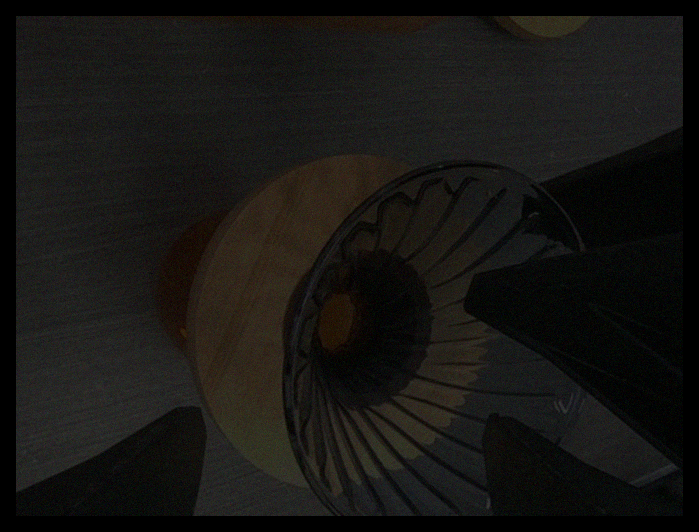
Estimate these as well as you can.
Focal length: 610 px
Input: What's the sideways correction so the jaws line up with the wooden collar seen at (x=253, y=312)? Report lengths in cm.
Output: 2.9 to the left
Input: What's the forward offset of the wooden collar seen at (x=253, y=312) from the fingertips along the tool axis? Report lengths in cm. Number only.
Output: 5.4
